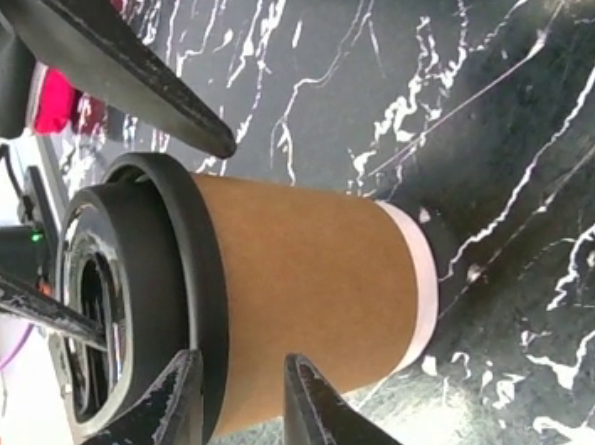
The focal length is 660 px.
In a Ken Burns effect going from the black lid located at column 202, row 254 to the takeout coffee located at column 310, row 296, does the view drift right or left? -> right
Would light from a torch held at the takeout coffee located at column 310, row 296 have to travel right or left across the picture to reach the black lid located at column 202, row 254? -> left
